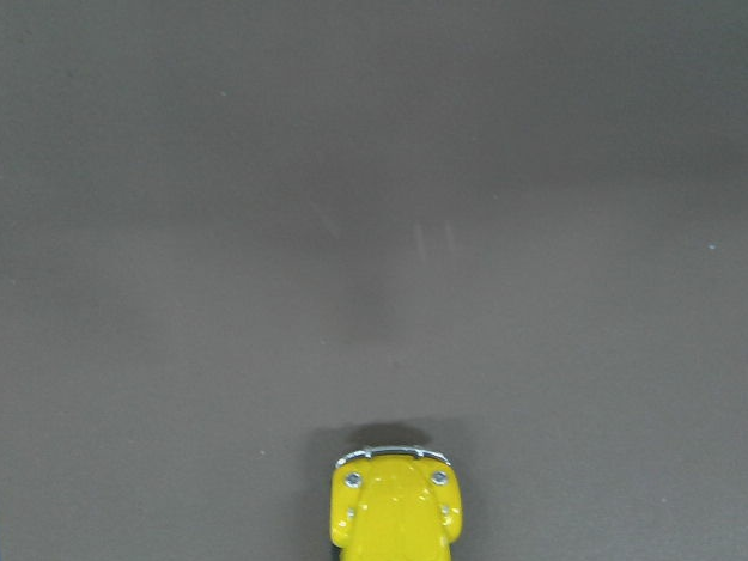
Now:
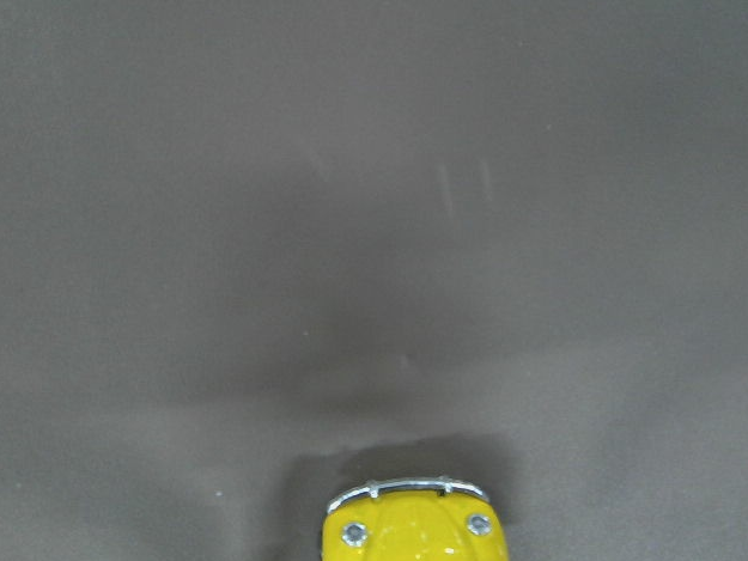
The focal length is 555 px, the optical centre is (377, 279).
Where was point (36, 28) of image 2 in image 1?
[148, 140]
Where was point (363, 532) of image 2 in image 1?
[358, 479]
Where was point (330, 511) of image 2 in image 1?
[338, 465]
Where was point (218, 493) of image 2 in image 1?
[262, 452]
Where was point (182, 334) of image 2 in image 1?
[239, 342]
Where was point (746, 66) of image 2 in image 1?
[647, 150]
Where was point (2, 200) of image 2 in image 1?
[125, 253]
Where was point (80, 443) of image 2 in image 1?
[171, 414]
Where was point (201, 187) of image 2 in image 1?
[253, 243]
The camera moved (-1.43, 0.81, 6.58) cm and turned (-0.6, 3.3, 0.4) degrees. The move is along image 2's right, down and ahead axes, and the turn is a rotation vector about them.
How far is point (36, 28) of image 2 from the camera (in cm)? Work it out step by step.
In image 1: (148, 140)
Lens distortion: small
Without the rotation = (148, 140) rotated by (0.6, -3.3, -0.4) degrees = (108, 132)
Disparity in y = 132 − 28 = 104 px
Pixels from centre = 132 − 279 = -147 px
Depth = (focal length × move down − pixels from centre × move ahead) / disparity = (555 × 0.81 − (-147) × 6.58) / 104 = (449.55 − (-967.26)) / 104 = 1416.81 / 104 = 13.6 cm
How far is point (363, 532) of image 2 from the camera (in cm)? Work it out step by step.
In image 1: (358, 479)
Lens distortion: small
Without the rotation = (358, 479) rotated by (0.6, -3.3, -0.4) degrees = (327, 473)
Disparity in y = 473 − 532 = -59 px
Pixels from centre = 473 − 279 = 194 px
Depth = (focal length × move down − pixels from centre × move ahead) / disparity = (555 × 0.81 − 194 × 6.58) / (-59) = (449.55 − 1276.52) / (-59) = -826.97 / (-59) = 14.0 cm
